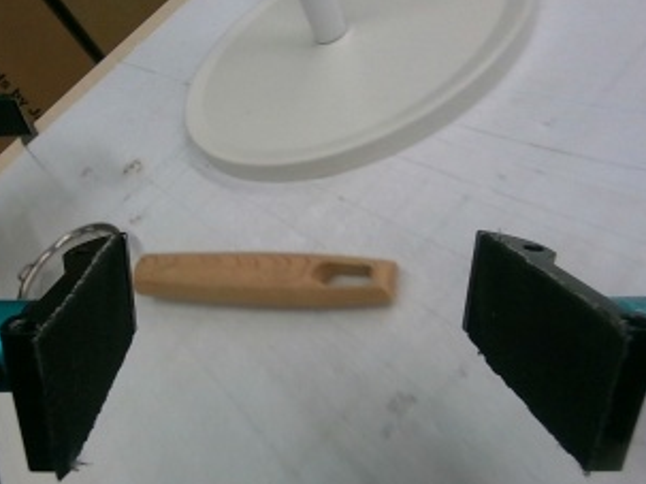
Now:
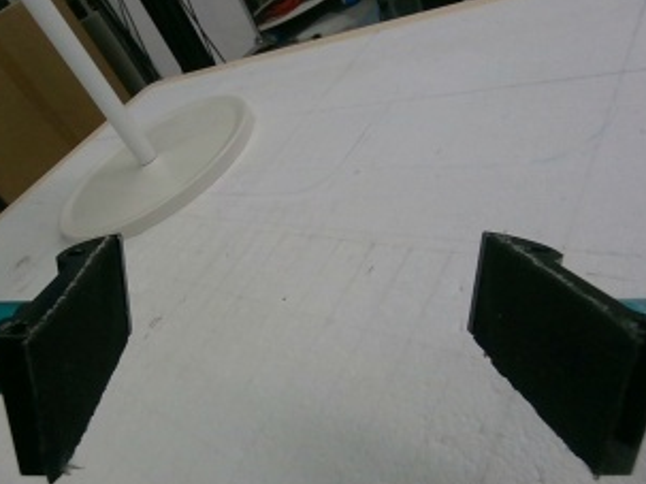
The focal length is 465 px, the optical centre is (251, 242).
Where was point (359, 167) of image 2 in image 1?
out of view
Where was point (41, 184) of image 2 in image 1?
[147, 39]
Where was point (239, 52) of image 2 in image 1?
out of view
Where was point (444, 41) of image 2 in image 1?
out of view
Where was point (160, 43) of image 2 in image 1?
out of view
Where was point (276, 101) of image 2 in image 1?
out of view
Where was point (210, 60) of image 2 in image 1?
out of view
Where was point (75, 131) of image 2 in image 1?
out of view
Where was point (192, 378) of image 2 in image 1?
out of view
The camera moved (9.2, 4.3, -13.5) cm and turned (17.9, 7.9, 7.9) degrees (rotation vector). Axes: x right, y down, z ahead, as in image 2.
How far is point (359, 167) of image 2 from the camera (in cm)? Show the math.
Same point in image 1: out of view, so can't triangulate
Estimated depth ≈ 28.4 cm
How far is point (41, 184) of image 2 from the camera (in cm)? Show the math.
Same point in image 1: (147, 39)
Lens distortion: small
With the camera's turn undone = (147, 39) rotated by (-17.9, -7.9, -7.9) degrees = (71, 210)
Parallax in x = 71 − 41 = 30 px
Pixels from centre = 71 − 251 = -180 px
Depth = (focal length × move right − pixels from centre × move ahead) / parallax = (465 × 9.2 − (-180) × (-13.5)) / 30 = (4278 − 2430) / 30 = 1848 / 30 = 61.6 cm
